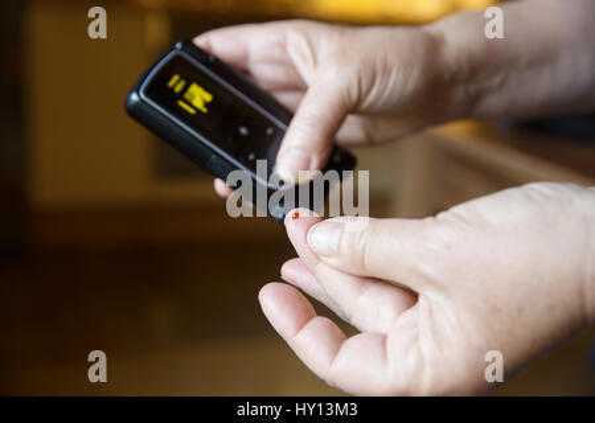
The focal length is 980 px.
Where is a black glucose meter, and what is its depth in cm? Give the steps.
Position in the image: (218, 120)
Edge pixels: (144, 73), (327, 189)
Span in the image = √((327 − 144)² + (189 − 73)²) = 217 px
Physical span ≈ 8.3 cm
Depth = focal length × physical span / span in the image = 980 × 8.3 / 217 = 37.5 cm
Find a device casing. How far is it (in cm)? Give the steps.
Position in the image: (205, 146)
Edge pixels: (136, 82), (327, 188)
Span in the image = √((327 − 136)² + (188 − 82)²) = 218 px
Physical span ≈ 8.2 cm
Depth = focal length × physical span / span in the image = 980 × 8.2 / 218 = 36.9 cm
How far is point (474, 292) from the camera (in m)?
0.285
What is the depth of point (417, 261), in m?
0.291
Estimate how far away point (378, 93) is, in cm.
37.4
